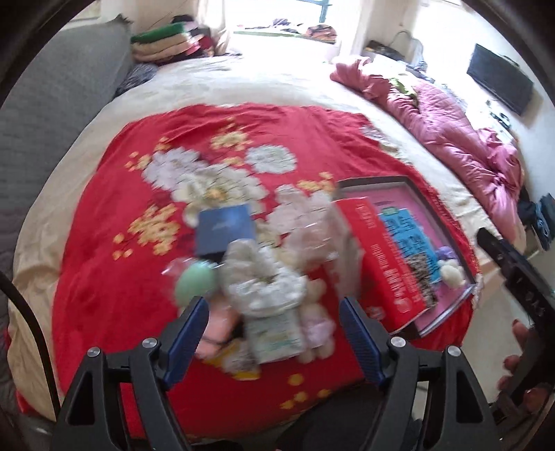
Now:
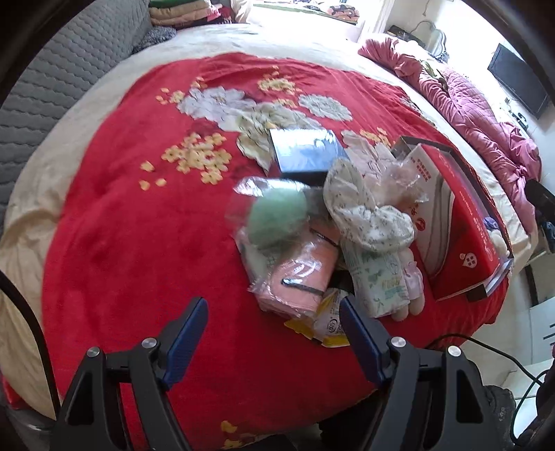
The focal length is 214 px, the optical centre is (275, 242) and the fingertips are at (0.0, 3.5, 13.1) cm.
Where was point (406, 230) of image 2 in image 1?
[286, 298]
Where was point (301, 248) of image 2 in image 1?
[213, 309]
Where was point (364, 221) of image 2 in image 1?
[245, 296]
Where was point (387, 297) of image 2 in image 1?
[273, 348]
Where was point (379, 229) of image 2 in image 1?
[258, 301]
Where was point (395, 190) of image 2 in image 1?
[304, 253]
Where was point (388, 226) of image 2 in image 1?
[265, 298]
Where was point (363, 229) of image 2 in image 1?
[244, 301]
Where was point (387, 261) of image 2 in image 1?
[277, 320]
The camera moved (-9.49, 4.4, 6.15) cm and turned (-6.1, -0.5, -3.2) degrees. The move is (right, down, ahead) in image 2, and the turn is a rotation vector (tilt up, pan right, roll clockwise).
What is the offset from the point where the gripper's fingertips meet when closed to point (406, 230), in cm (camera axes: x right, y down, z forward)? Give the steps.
In image 1: (286, 298)
Lens distortion: too large to triangulate
Depth ≈ 15.0 cm
Right of the camera ≈ 10.6 cm
Down from the camera ≈ -1.0 cm
Offset = (right, down, depth) - fingertips = (10.6, -1.0, 15.0) - (0.0, 3.5, 13.1) = (10.6, -4.5, 1.9) cm
Between the fingers? no
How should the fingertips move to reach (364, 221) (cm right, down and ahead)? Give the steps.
In image 1: (245, 296)
Lens distortion: small
With the camera's turn undone = (245, 296) rotated by (6.1, 0.5, 3.2) degrees = (245, 271)
Shift in x = 245 - 364 = -119 px
Pixels from centre = 245 - 275 = -30 px
Depth = (focal length × move right - pixels from centre × move ahead) / shift = (214 × (-9.49) - (-30) × 6.15) / (-119) = (-2030.86 - (-184.5)) / (-119) = -1846.36 / (-119) = 15.5 cm
Right of the camera ≈ 6.9 cm
Down from the camera ≈ -1.6 cm
Offset = (right, down, depth) - fingertips = (6.9, -1.6, 15.5) - (0.0, 3.5, 13.1) = (6.9, -5.1, 2.4) cm
Between the fingers? no
